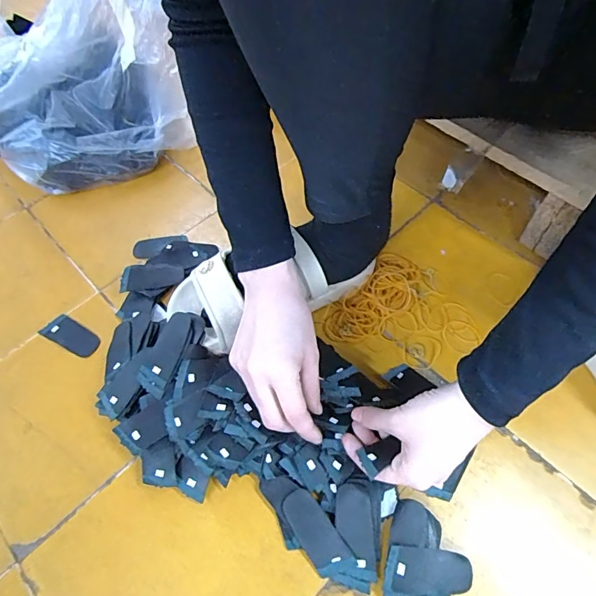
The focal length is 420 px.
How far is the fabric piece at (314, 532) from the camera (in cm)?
37.1
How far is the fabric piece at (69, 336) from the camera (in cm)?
49.8
